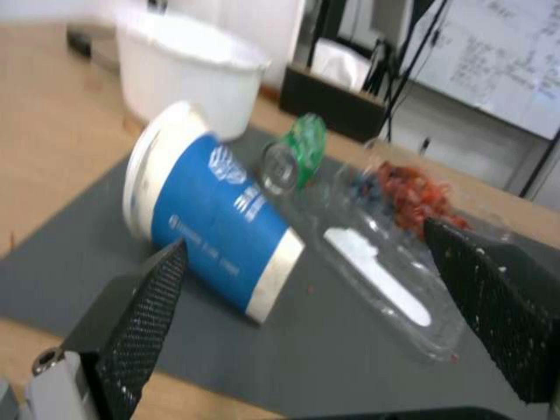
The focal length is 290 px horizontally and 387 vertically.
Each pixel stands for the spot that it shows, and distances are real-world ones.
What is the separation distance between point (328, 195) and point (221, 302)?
209 mm

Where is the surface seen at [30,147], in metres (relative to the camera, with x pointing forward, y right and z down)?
(0.280, -0.246, -0.049)

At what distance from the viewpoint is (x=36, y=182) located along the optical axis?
0.248 meters

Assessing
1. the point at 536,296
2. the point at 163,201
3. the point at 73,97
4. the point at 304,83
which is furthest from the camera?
the point at 304,83

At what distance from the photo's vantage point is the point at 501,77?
89.33 inches

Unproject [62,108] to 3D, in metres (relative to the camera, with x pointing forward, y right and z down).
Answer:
(0.348, -0.267, -0.097)

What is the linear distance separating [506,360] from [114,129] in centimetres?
39.6

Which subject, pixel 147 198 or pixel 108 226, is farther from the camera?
pixel 108 226

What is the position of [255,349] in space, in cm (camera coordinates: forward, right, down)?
(19.8, -1.6, 7.1)

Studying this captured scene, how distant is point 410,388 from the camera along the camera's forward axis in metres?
0.214

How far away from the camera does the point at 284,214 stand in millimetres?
329

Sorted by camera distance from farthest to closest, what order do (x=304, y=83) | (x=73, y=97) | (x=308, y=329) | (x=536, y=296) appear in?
(x=304, y=83) > (x=73, y=97) > (x=308, y=329) > (x=536, y=296)

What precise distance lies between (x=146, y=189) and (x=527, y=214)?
826 mm

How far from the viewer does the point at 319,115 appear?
0.624m

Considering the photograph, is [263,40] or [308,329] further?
[263,40]

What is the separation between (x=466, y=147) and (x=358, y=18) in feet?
4.731

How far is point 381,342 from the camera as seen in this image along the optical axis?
0.237 m

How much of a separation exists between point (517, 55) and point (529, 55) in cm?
9.8

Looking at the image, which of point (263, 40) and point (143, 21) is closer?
point (143, 21)

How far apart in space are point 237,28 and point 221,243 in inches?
22.63

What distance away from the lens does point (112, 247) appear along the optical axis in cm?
22.2

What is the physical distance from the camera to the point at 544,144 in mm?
2641

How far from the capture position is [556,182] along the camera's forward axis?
253.3 centimetres
